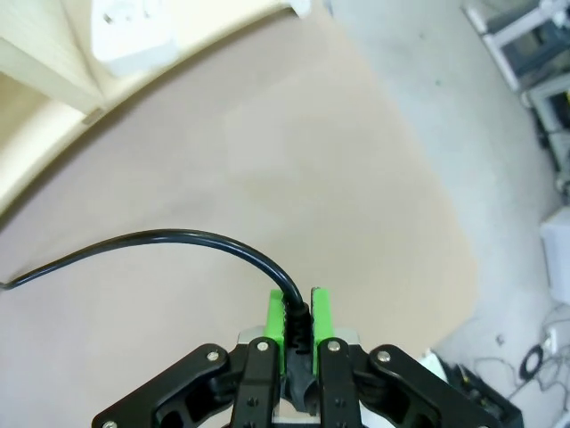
real distance point (410,243) to point (343,197):
4 inches.
sensor-to-point (104,341) distance:
12 inches.
point (453,160) vs point (21,353) farther:
Point (453,160).
straight-line distance point (238,373) to point (104,341):
12 inches.
nearer the camera, point (258,411) or point (238,373):
Point (258,411).
camera-to-point (343,197) distance:
13 inches.
3D dist point (453,160) to point (21,353):
60 inches.
point (410,243) depth (from camera):
13 inches.
